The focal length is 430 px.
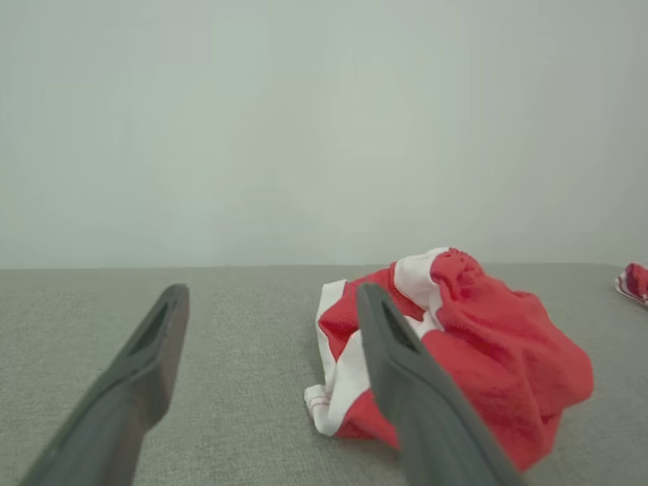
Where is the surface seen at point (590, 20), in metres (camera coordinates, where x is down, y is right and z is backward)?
(-0.341, 0.405, -0.695)

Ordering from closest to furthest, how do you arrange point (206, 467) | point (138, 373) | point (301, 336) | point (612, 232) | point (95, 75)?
point (138, 373) < point (206, 467) < point (301, 336) < point (95, 75) < point (612, 232)

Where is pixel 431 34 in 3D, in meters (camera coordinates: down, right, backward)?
(-0.295, 0.149, -0.625)

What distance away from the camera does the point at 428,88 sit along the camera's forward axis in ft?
2.147

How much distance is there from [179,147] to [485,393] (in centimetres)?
48.3

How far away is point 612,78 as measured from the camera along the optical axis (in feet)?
2.444

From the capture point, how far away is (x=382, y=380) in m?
0.087

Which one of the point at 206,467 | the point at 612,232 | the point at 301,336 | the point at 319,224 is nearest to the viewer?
the point at 206,467

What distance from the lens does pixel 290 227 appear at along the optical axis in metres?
0.662

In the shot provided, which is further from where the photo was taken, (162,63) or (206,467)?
(162,63)

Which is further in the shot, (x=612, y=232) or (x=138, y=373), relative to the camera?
(x=612, y=232)

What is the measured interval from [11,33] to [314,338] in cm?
50.0

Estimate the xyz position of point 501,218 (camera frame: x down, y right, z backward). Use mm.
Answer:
(-43, 303, -778)

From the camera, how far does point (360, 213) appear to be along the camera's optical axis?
27.23 inches

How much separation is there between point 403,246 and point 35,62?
1.963 ft

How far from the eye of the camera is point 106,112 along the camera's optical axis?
20.39 inches

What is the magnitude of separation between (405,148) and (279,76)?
0.736 ft

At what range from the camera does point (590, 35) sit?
27.73 inches

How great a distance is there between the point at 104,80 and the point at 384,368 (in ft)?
1.837

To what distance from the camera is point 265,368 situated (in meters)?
0.304

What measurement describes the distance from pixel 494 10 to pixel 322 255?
43.5 cm

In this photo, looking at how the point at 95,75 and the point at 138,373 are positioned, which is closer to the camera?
the point at 138,373

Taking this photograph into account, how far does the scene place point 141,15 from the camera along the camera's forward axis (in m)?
0.495
